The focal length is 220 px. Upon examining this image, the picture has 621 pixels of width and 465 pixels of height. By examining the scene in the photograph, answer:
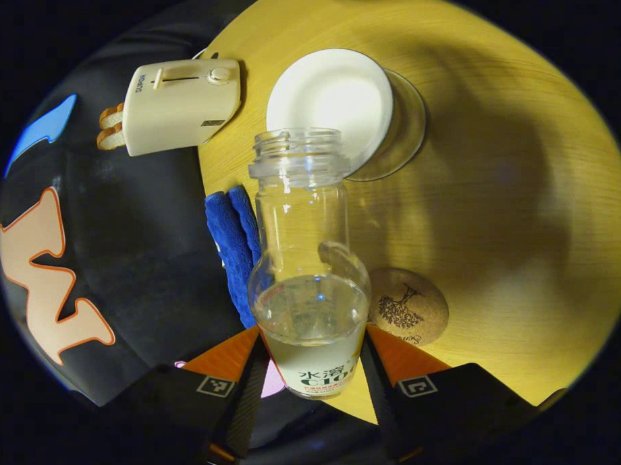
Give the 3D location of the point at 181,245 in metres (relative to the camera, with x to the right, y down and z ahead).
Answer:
(-0.270, 0.029, 0.393)

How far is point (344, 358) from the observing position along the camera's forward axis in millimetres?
94

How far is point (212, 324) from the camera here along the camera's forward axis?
16.93 inches

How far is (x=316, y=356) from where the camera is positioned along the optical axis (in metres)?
0.087

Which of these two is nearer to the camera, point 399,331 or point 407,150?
point 407,150

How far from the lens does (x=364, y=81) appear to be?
0.344 ft

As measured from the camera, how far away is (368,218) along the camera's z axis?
16.4 cm

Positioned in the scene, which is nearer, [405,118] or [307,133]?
[307,133]

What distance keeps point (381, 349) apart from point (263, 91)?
0.970 ft

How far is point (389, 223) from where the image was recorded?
5.97 inches

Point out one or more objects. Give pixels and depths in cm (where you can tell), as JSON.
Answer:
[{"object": "cork coaster", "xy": [409, 306], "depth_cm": 15.1}, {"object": "clear plastic water bottle", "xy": [309, 276]}, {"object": "white round teacup", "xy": [329, 104], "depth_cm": 13.2}]

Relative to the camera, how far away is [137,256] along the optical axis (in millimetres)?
321

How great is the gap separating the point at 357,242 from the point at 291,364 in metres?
0.121

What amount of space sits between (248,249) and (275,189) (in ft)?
0.719

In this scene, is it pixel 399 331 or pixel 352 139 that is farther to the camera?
pixel 399 331

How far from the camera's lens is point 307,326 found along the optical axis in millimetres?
83

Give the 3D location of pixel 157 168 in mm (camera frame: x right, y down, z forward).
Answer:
(-320, -154, 351)

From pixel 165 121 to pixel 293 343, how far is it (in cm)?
28.3
